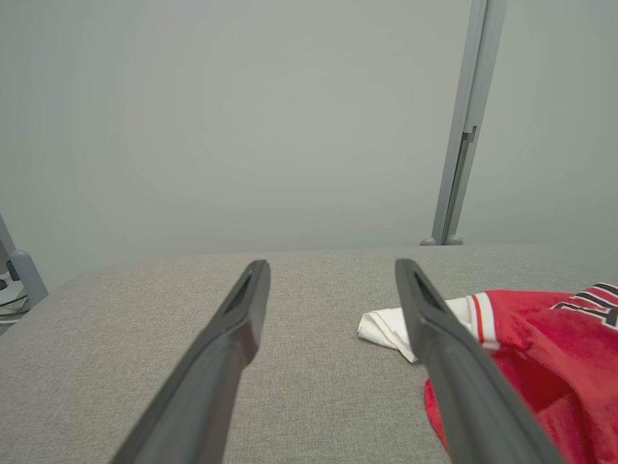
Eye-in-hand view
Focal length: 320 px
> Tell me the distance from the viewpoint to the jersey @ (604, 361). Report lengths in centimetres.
Its depth is about 17.2 cm.
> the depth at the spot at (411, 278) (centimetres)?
Somewhere near 9.0 cm.
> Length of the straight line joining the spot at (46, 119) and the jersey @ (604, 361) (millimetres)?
My estimate is 878 mm.
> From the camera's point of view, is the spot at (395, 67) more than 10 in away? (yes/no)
yes
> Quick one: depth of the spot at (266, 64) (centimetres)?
That's 60.1 cm.
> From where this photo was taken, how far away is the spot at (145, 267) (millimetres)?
Maybe 431 mm.
